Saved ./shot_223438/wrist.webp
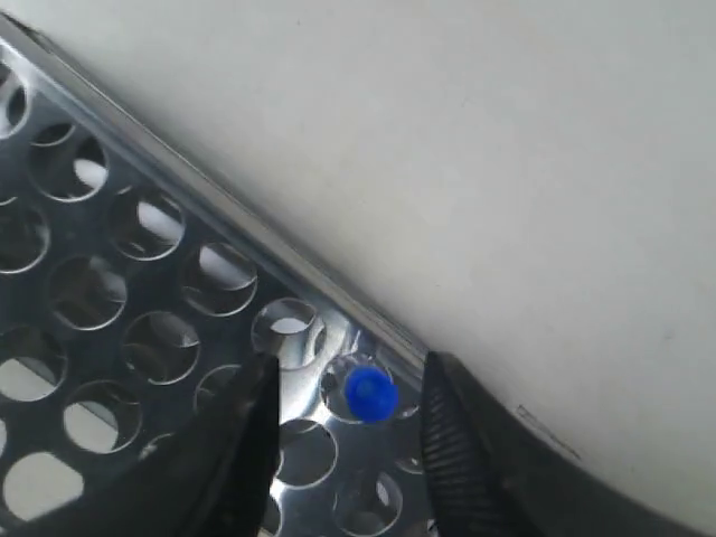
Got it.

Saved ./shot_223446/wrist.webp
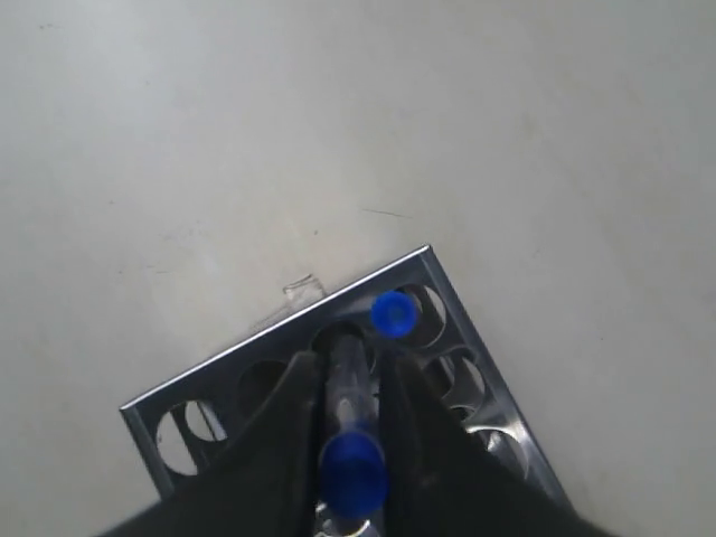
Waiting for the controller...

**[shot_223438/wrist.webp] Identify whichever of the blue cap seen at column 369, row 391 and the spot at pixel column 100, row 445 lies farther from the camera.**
The spot at pixel column 100, row 445

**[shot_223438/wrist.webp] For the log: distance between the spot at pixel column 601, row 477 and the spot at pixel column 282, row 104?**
23.6 cm

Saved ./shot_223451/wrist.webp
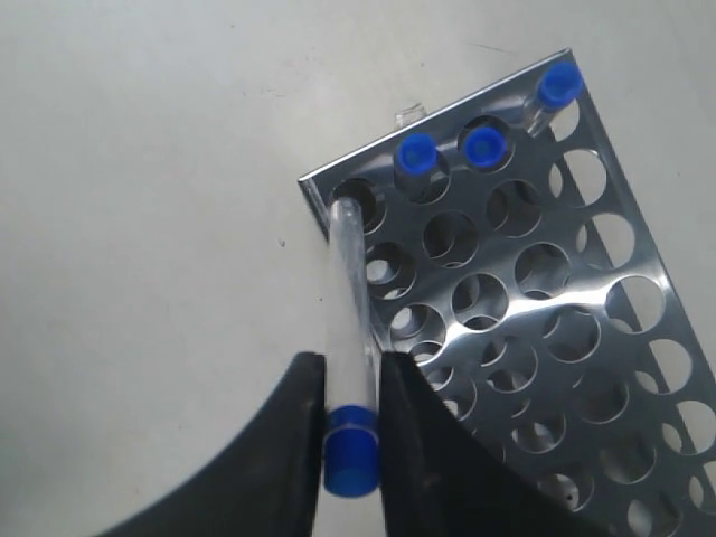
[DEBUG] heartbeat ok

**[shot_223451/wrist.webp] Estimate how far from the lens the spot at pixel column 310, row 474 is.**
8.8 cm

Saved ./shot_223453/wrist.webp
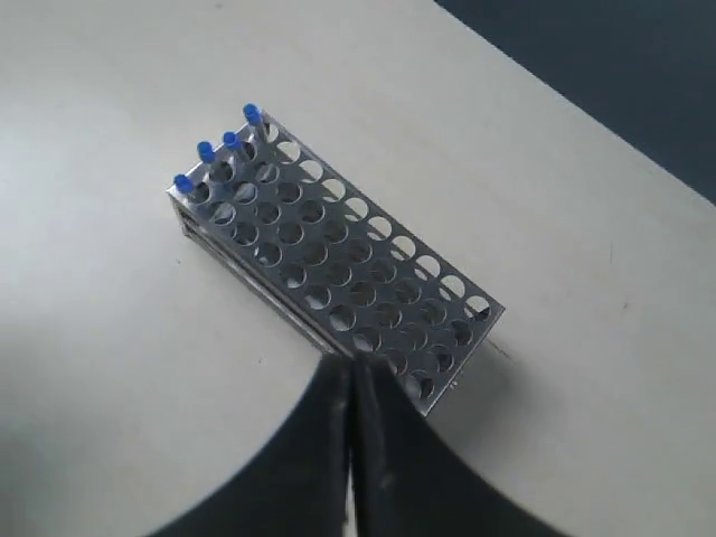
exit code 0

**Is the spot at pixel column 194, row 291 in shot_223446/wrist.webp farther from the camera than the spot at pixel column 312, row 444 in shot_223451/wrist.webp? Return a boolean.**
True

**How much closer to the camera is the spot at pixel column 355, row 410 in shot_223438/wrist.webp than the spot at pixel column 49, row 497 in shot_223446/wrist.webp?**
10.9 cm

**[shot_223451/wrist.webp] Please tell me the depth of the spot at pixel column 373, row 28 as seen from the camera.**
28.1 cm

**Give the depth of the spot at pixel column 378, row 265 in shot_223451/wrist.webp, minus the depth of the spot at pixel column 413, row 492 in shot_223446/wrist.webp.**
13.3 cm

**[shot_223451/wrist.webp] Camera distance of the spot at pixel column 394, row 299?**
20.2 cm

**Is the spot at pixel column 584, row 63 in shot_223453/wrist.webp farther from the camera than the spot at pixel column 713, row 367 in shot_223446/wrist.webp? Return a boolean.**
True

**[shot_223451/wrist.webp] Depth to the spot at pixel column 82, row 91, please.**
27.3 cm

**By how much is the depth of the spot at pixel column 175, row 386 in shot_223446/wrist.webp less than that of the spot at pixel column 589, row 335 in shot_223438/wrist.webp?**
9.9 cm

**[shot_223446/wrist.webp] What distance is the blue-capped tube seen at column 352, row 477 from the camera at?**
9.5 cm

